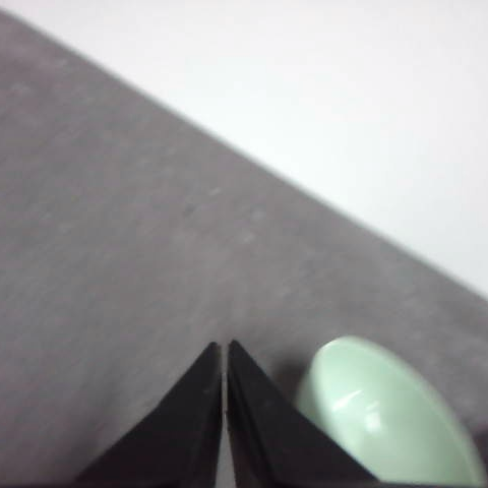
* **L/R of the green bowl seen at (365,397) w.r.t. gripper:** right
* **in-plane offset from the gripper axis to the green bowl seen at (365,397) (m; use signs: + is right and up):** (0.107, -0.165)
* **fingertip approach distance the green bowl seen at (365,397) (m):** 0.190
